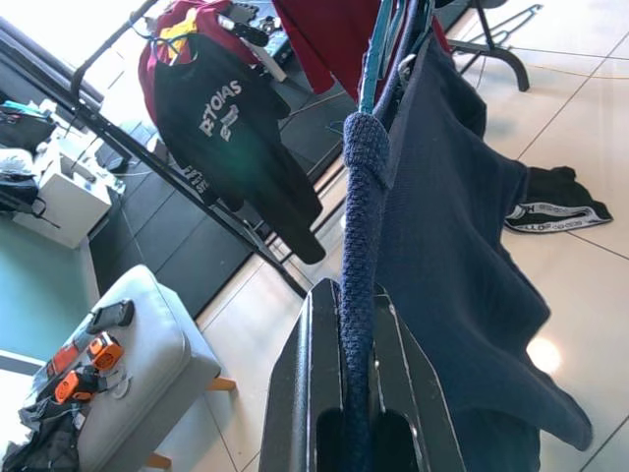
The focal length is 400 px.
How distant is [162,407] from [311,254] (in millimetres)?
586

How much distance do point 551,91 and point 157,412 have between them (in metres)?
1.456

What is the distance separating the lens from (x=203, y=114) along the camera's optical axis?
88.5cm

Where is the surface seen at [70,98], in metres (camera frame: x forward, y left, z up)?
(0.778, 0.484, 0.266)

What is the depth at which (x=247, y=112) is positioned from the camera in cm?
91.6

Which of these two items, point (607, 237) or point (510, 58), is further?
point (510, 58)

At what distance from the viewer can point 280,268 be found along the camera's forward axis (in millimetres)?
1234

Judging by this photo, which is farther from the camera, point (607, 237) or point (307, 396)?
point (607, 237)

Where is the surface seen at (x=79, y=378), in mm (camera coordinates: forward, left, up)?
(1049, 631, -382)

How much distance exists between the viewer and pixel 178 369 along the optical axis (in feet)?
3.463

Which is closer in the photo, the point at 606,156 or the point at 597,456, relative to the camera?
the point at 597,456

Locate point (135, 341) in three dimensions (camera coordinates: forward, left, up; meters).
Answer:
(1.112, 0.509, -0.302)

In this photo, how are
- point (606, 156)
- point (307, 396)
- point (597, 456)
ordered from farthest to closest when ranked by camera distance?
point (606, 156)
point (597, 456)
point (307, 396)

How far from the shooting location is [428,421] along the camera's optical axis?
0.064m

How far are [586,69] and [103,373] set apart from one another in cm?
163.0

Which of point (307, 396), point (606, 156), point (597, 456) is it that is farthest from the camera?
point (606, 156)

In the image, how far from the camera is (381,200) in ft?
0.287

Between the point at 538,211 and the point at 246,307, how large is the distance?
0.974 m

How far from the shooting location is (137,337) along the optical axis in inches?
44.10

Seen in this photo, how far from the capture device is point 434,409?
0.066m

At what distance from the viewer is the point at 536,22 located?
1.354m

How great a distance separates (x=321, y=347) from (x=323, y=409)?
0.041 feet

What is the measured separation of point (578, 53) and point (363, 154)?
1466mm
